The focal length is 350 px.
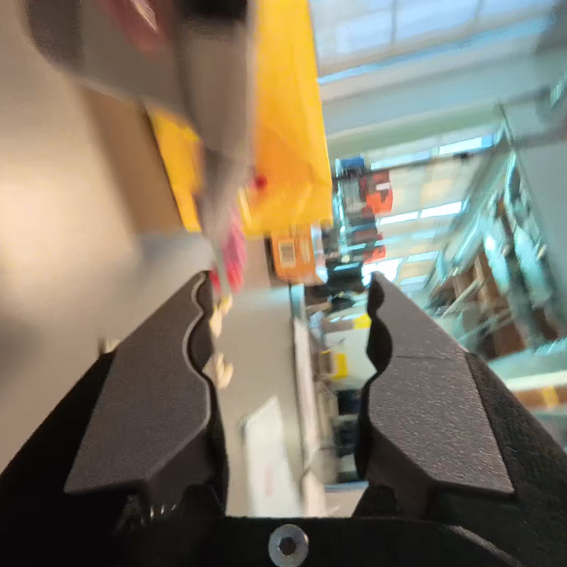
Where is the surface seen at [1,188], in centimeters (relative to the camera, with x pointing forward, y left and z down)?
(12.2, 9.5, -3.1)

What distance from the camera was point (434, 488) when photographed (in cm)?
5.9

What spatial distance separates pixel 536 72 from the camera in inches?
123.94

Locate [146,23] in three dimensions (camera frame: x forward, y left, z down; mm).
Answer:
(90, 33, -63)

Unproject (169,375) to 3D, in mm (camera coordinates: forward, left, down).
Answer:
(84, 28, 23)

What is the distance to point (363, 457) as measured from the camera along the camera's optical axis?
0.247 feet

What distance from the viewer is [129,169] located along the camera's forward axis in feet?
0.650

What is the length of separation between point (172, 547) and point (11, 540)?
0.027m

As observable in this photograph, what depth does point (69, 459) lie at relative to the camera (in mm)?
65

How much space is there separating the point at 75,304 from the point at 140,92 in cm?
8.7

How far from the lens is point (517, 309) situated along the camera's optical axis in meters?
4.260

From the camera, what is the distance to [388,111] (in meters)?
3.384

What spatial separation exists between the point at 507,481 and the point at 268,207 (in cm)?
25.9

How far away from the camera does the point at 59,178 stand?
14.9 centimetres

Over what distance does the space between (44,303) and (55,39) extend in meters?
0.083

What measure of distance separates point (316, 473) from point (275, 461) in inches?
11.38

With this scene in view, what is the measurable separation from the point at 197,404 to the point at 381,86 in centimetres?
402.7

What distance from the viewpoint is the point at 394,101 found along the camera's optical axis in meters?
3.400
